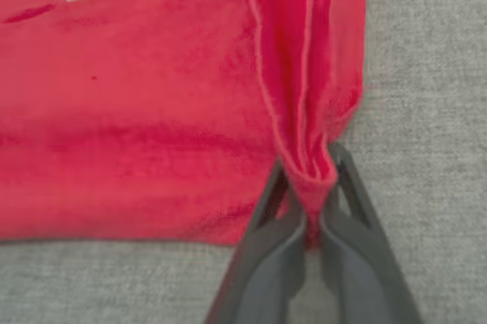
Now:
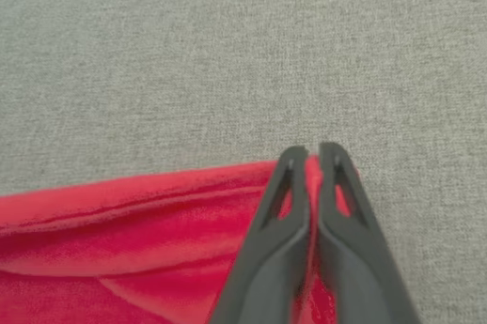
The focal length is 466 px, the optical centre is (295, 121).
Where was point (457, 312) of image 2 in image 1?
out of view
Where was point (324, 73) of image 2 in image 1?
out of view
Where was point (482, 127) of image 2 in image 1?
out of view
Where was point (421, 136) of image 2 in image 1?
out of view
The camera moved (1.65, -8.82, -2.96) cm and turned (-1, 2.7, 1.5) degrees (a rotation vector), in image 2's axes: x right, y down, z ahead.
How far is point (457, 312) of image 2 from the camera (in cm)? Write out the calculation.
Same point in image 1: out of view, so can't triangulate
Estimated depth ~ 15.2 cm
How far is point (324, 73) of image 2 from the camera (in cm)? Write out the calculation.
Same point in image 1: out of view, so can't triangulate
Estimated depth ~ 20.9 cm
